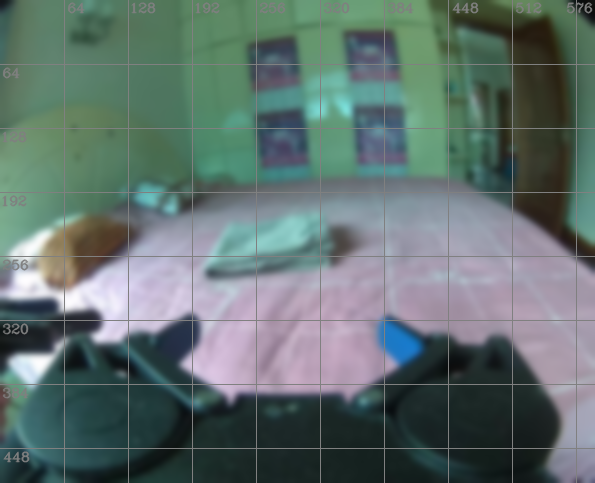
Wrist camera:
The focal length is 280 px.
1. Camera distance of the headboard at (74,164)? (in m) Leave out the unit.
1.00
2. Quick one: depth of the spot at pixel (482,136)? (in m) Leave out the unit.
3.20
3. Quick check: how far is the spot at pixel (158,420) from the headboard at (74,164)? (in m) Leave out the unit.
1.50
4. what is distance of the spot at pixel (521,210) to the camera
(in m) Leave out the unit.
2.09
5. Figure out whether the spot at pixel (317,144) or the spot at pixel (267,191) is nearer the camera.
spot at pixel (267,191)
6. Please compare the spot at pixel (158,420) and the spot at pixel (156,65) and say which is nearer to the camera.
spot at pixel (158,420)
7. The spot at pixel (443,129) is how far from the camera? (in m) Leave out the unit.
1.68
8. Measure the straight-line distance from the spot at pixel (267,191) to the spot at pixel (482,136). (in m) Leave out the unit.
3.82
